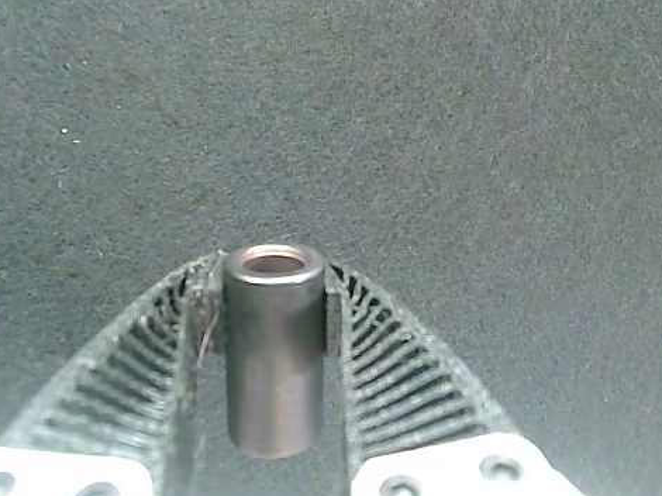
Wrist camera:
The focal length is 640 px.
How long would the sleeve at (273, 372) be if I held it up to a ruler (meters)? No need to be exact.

0.04 m.

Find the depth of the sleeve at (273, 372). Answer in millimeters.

Maybe 122 mm.

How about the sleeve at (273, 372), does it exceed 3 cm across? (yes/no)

No.

